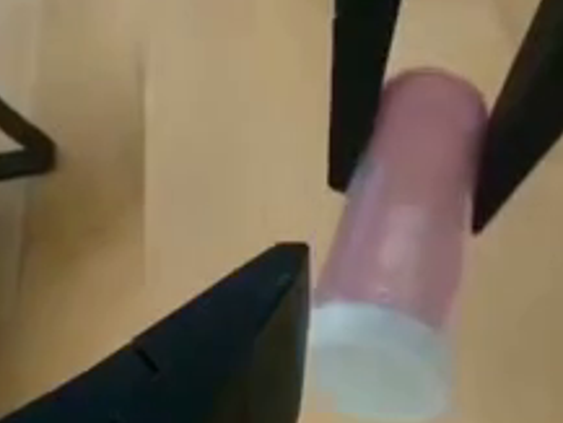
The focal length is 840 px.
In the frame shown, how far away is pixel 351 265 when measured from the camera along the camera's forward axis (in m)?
0.134

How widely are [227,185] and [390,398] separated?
0.180 meters

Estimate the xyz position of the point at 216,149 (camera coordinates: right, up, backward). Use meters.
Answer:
(-0.023, 0.023, -0.311)

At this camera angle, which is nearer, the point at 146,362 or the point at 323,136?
the point at 146,362

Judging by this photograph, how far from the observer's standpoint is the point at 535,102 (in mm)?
146

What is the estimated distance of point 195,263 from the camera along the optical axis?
293 millimetres

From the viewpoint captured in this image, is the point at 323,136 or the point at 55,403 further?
the point at 323,136

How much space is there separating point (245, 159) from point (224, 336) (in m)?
0.228

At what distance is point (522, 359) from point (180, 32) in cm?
19.0

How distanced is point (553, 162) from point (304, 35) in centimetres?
11.1

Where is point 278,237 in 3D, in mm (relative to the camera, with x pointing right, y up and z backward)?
(0, -8, -287)

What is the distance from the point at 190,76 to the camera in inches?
13.07

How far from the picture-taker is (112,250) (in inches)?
12.01

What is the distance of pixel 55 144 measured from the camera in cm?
33.1

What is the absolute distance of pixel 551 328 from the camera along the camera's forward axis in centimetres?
24.4

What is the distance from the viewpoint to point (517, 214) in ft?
0.864

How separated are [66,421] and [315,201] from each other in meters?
0.225

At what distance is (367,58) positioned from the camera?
0.489 feet

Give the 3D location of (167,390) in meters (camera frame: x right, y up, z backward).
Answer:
(-0.009, -0.014, -0.070)
